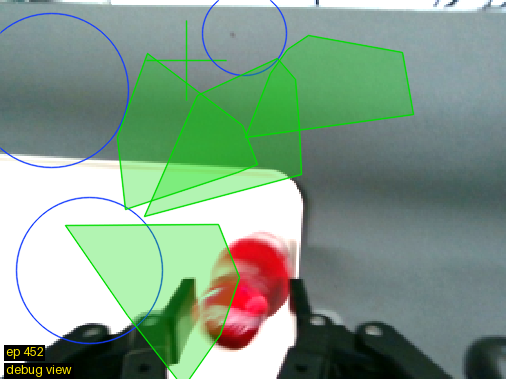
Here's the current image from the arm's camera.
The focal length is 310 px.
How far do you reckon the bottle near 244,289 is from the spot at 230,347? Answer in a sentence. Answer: Going straight from the bottle near 244,289 to the spot at 230,347 covers 2.3 cm.
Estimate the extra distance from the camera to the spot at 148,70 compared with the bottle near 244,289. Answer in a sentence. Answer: The spot at 148,70 is farther from the camera than the bottle near 244,289 by 19.7 cm.
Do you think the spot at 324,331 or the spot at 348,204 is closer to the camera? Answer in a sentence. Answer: Depth-wise, of the spot at 324,331 and the spot at 348,204, the nearer is the spot at 324,331.
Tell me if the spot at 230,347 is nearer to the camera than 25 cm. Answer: yes
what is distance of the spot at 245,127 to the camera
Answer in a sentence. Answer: In this image, the depth of the spot at 245,127 is roughly 31.4 cm.
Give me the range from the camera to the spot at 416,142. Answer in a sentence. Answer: The camera is separated from the spot at 416,142 by 30.1 cm.
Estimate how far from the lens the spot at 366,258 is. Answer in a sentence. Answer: From the lens, the spot at 366,258 is about 29.5 cm away.
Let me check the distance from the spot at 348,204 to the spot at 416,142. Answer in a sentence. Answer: The spot at 348,204 and the spot at 416,142 are 9.1 cm apart.
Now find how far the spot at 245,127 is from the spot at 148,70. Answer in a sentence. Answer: The Euclidean distance from the spot at 148,70 to the spot at 245,127 measures 12.5 cm.
